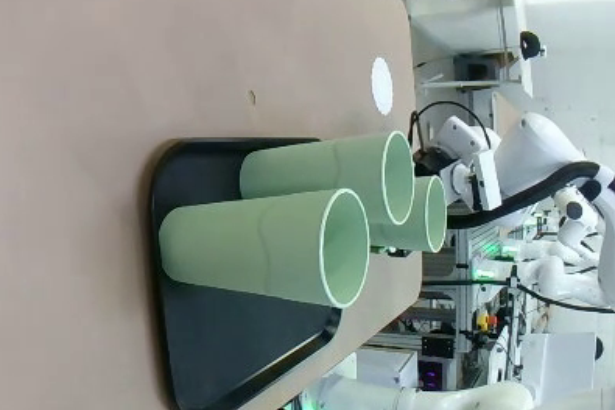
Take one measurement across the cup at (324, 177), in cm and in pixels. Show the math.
Physical size ≈ 16.9 cm
Opposite edges: (240, 177), (413, 177)
Apparent size = 413 − 240 = 173 px
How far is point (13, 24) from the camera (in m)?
0.32
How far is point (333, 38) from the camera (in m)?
0.72
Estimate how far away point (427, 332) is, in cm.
272.5
